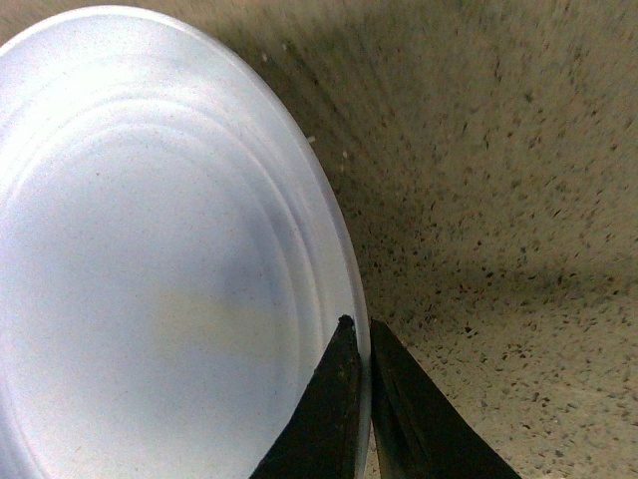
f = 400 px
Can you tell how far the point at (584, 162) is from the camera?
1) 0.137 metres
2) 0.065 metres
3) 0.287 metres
1) 0.137 metres
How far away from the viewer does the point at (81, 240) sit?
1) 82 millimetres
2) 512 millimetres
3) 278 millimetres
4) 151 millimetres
4) 151 millimetres
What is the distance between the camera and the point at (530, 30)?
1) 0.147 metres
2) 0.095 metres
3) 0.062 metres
1) 0.147 metres
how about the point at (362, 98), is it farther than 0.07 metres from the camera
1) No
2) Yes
2) Yes
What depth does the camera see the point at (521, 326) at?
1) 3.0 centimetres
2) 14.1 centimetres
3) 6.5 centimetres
2) 14.1 centimetres
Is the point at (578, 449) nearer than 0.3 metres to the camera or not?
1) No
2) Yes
2) Yes
